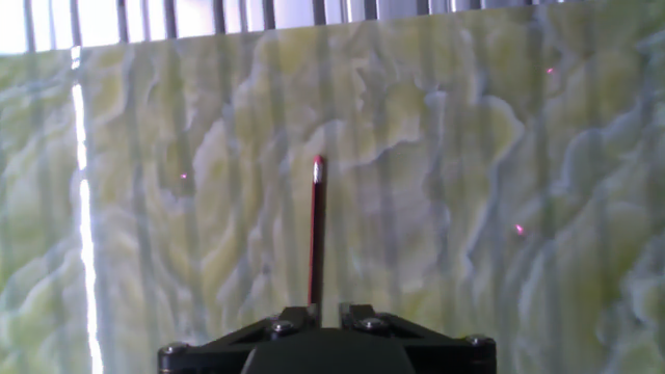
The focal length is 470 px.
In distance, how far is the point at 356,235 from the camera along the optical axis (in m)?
0.37

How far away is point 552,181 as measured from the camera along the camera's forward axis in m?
0.36

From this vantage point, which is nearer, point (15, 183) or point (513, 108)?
point (513, 108)

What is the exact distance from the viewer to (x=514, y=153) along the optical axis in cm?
35.8

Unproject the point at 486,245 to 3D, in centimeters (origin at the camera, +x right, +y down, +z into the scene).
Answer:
(11.7, 4.9, 36.3)

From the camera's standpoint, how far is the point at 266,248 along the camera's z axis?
0.38 metres

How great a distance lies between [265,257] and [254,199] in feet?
0.15

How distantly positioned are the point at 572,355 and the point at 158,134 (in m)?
0.37

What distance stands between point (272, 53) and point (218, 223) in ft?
0.47

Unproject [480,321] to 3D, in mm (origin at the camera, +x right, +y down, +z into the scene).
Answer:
(113, 108, 366)

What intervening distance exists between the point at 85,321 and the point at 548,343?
0.37 metres

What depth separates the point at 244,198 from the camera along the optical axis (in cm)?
37.6

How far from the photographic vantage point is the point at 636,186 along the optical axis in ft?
1.16

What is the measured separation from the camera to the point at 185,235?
15.00 inches

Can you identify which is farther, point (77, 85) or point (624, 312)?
point (77, 85)

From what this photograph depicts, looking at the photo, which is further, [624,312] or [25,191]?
[25,191]

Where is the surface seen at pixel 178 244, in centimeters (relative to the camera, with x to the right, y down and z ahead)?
(-12.8, 5.0, 38.2)

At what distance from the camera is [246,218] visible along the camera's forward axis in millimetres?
377

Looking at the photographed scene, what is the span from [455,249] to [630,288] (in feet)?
0.43

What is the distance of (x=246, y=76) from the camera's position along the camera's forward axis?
0.37m

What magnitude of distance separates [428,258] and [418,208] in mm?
40
